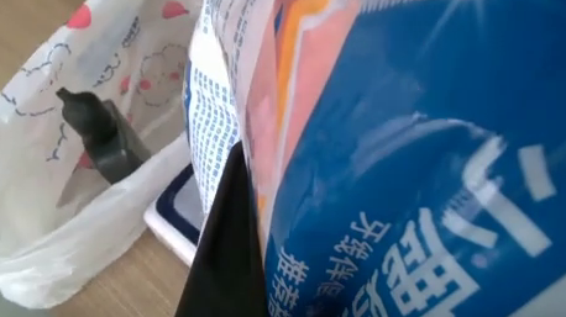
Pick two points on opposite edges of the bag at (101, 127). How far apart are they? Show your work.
Real size ≈ 15.9 cm
Edge pixels: (19, 71), (172, 176)
Apparent size = √((172 - 19)² + (176 - 71)²) = 186 px
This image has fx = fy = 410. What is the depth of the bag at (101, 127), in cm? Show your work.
Depth = focal length · real size / apparent size = 410 · 15.9 / 186 = 35.0 cm
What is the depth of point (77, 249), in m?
0.334
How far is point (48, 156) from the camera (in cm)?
39.3
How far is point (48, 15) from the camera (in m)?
0.557
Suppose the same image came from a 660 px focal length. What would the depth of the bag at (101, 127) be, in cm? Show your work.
Depth = focal length · real size / apparent size = 660 · 15.9 / 186 = 56.4 cm
